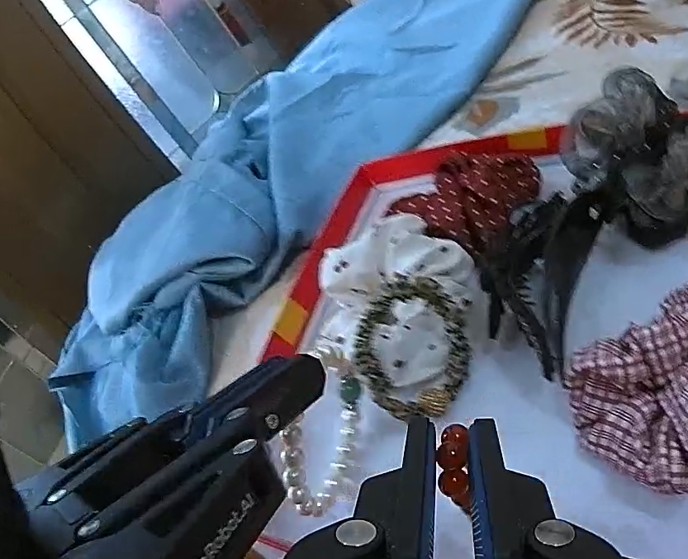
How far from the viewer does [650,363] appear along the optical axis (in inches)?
6.30

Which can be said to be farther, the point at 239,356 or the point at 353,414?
the point at 239,356

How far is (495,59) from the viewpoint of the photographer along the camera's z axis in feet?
1.48

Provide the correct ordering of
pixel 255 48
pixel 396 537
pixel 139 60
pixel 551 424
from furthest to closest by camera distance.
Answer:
pixel 255 48
pixel 139 60
pixel 551 424
pixel 396 537

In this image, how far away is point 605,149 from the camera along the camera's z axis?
0.736 ft

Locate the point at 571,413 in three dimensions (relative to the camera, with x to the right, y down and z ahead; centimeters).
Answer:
(9.0, 5.4, 18.3)

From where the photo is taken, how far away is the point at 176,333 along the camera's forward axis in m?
0.37

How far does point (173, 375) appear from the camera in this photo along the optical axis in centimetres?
34.0

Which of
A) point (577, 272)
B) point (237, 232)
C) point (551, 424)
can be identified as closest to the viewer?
point (551, 424)

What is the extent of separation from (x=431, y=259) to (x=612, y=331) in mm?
95

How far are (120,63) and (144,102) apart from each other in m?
0.10

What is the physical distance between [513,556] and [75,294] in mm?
1025

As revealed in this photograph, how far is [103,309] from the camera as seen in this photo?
1.547ft

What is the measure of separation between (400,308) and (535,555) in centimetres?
17.1

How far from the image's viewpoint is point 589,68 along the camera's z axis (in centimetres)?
36.9

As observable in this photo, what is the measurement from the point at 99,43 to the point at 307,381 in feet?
3.13

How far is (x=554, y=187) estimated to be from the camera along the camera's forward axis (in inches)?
11.12

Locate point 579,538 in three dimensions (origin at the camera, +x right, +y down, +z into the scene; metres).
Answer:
(0.037, 0.043, 0.068)

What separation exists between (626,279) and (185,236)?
0.32 meters

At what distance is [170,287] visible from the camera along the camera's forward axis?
37.8cm

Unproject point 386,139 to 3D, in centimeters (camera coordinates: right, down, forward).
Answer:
(3.4, -12.0, 42.3)

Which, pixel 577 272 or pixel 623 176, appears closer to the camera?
pixel 623 176

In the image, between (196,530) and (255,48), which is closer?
(196,530)
